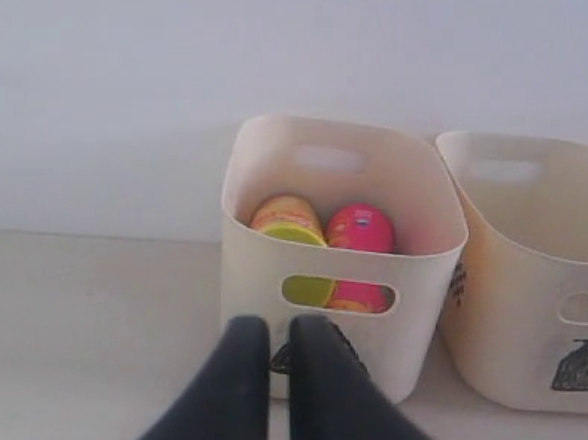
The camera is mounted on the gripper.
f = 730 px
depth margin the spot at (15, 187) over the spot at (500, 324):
0.152 m
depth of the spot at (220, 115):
0.682 m
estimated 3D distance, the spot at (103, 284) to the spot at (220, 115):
0.187 m
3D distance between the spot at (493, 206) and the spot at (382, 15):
0.236 m
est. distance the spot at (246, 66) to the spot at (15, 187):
0.251 m
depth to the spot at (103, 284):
0.660 m
